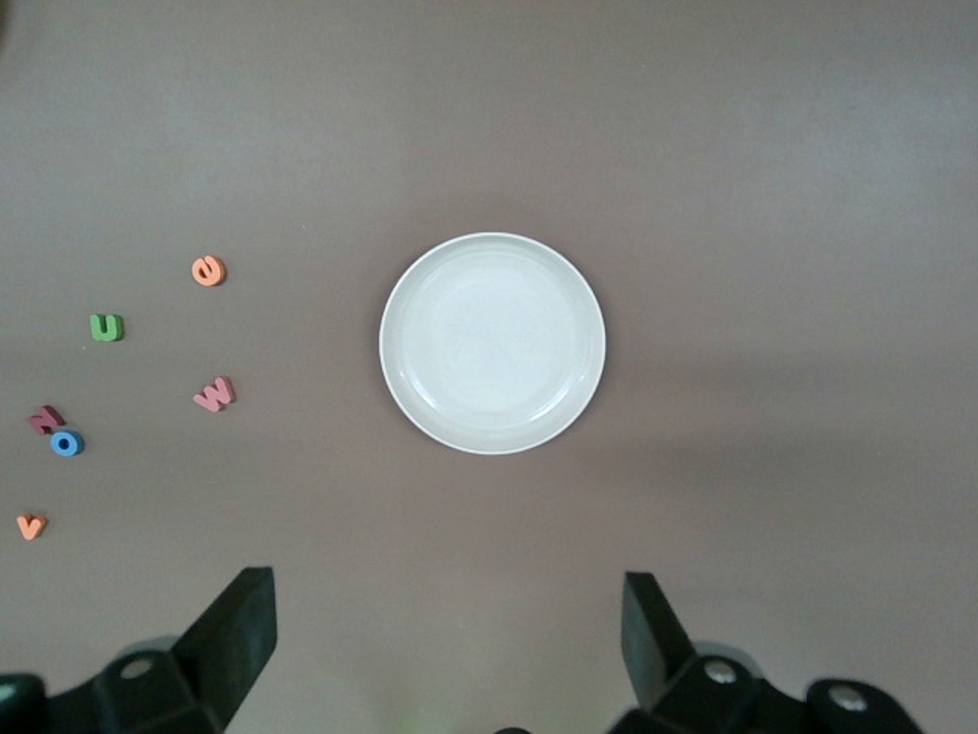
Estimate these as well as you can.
If you want to line up with the plate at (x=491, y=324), is it a left or a right move?
Answer:
right
how far do the fingers have to go forward to get to the plate
Answer in cm.
Answer:
37.9 centimeters
Quick one: in the hand's frame, is the plate up or down from the tool line, and how far, in cm?
Answer:
up: 5.6 centimeters
